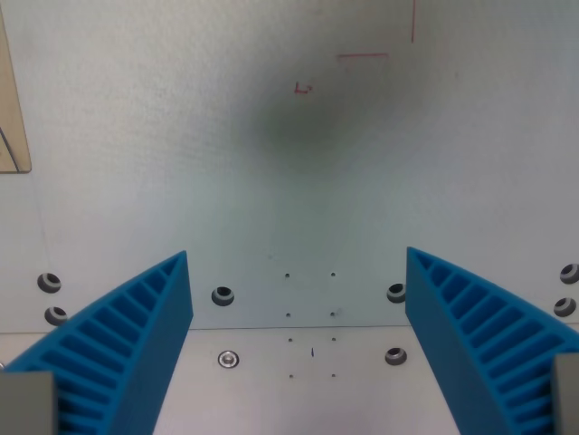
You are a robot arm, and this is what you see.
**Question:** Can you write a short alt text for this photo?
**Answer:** Two blue gripper fingers over a mostly empty pale grey surface with holes in it.

**Question:** How far away does the surface at (90, 97) sit from the point where this was shot (inches)?
**Answer:** 18.8in

**Question:** Can you tell how far the pale grey table plate located at (298, 181) is from the camera (inches)?
**Answer:** 20.2in

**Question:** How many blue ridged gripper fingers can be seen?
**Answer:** Two

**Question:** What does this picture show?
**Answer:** It shows a mostly bare, pale grey surface with holes and a few red marks, seen between two blue ridged gripper fingers, with part of a tan object at the left edge.

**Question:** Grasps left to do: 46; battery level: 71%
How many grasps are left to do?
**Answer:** There are 46 grasps left to do.

